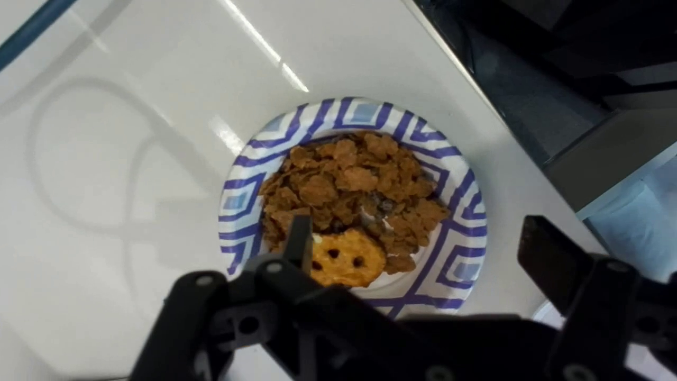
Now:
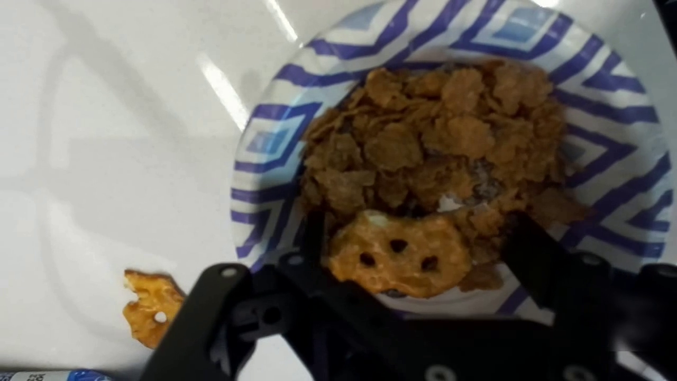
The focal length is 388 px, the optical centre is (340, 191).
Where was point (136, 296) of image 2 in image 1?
hidden
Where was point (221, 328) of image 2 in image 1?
on the gripper
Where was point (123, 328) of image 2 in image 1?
hidden
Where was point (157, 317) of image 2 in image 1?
hidden
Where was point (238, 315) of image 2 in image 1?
on the gripper
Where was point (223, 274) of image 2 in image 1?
on the gripper
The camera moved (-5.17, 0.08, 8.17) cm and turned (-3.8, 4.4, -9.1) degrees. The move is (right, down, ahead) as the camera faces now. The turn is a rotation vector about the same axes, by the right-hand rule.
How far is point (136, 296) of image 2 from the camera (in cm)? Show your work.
In image 1: hidden, so can't triangulate
Estimated depth ≈ 18.3 cm
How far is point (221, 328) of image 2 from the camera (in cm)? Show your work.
In image 1: it moves with the camera, so can't triangulate
Estimated depth ≈ 9.0 cm
